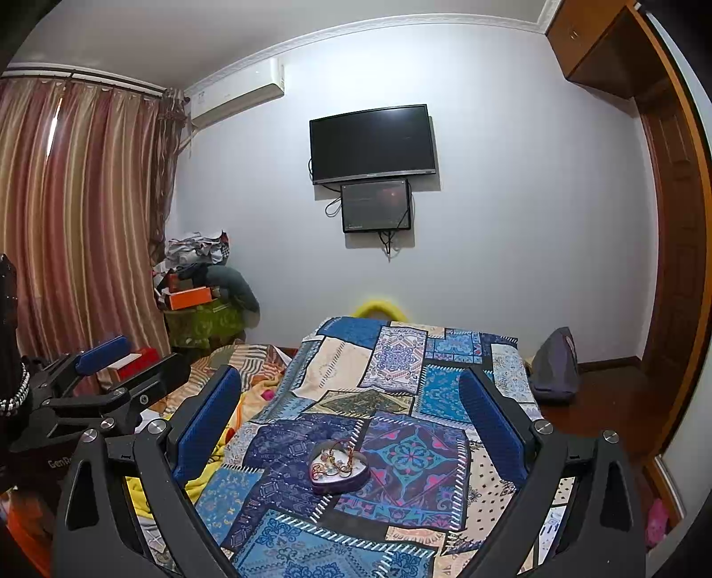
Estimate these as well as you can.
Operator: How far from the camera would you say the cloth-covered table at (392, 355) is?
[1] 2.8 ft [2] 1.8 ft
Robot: 1
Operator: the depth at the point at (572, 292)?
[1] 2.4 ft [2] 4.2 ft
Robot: 2
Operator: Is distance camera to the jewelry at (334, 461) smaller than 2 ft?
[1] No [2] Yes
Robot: 2
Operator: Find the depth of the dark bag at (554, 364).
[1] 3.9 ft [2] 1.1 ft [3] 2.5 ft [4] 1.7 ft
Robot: 1
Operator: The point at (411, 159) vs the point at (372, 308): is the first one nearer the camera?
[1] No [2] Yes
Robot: 2
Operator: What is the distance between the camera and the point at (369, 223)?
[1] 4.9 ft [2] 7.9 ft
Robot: 1
